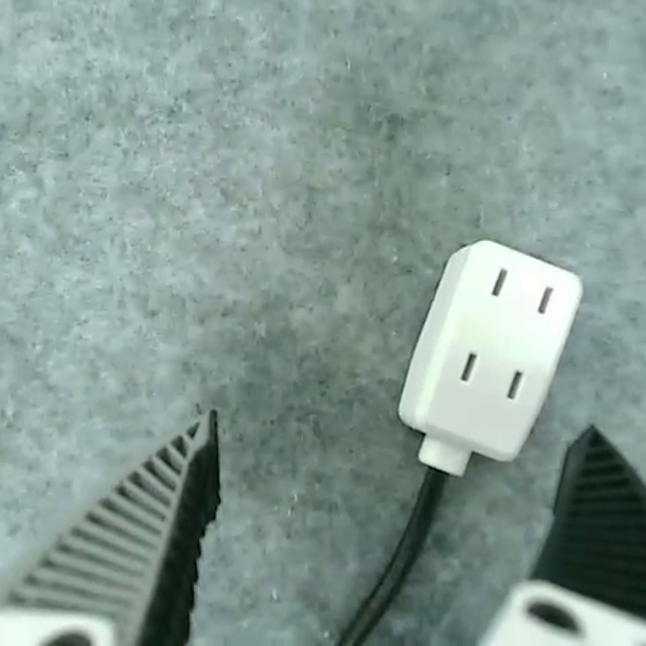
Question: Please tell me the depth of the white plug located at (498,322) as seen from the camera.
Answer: approximately 0.148 meters

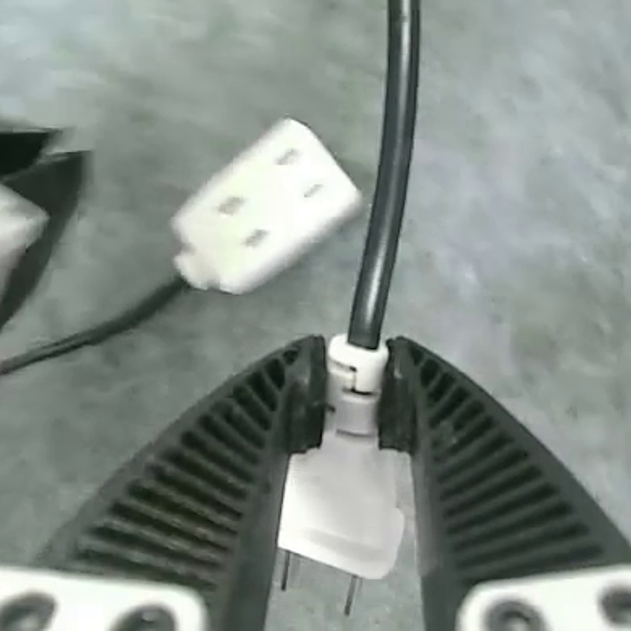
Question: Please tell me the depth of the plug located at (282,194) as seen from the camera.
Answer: approximately 0.210 meters

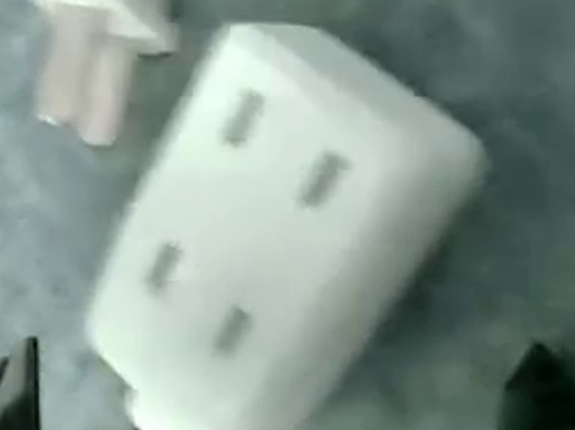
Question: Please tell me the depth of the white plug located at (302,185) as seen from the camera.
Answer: approximately 0.116 meters

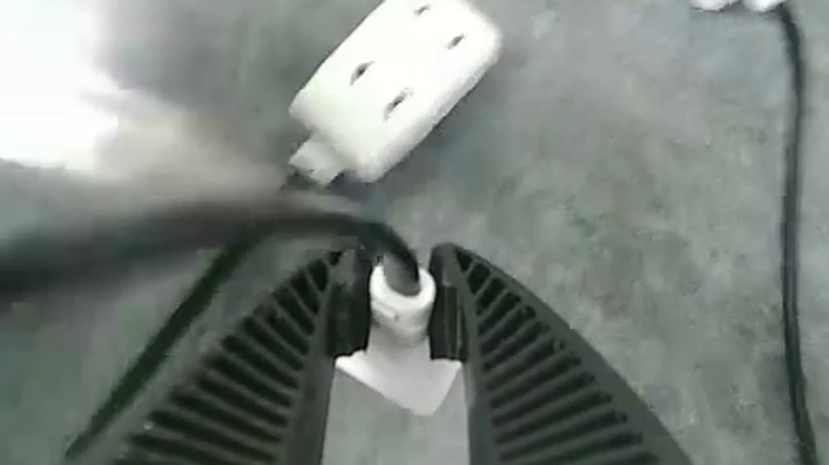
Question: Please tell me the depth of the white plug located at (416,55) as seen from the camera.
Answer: approximately 0.191 meters

